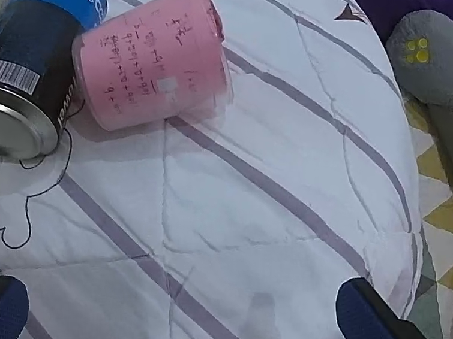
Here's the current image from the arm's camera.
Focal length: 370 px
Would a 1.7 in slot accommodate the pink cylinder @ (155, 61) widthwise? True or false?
false
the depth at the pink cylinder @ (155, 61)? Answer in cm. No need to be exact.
I'd say 16 cm.
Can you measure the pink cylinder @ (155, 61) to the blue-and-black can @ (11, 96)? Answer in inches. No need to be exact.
approx 3 in
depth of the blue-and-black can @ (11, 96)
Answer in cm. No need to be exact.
15 cm, roughly.
